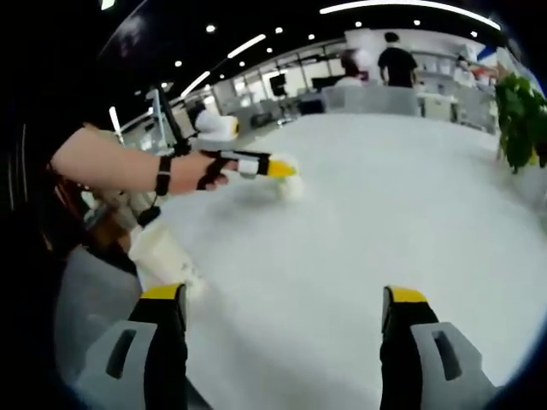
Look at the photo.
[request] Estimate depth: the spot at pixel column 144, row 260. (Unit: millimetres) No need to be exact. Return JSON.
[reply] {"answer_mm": 162}
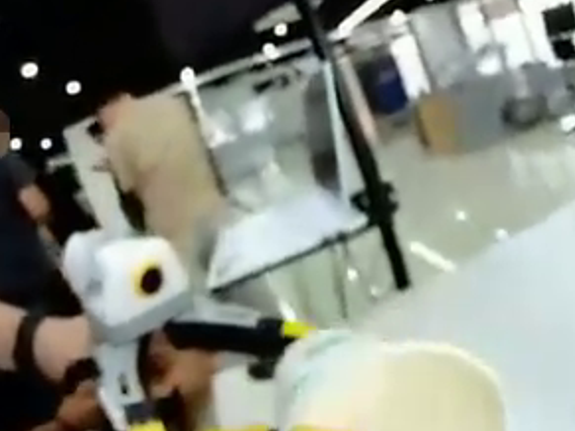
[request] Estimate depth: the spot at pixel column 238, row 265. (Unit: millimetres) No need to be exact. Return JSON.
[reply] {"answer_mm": 699}
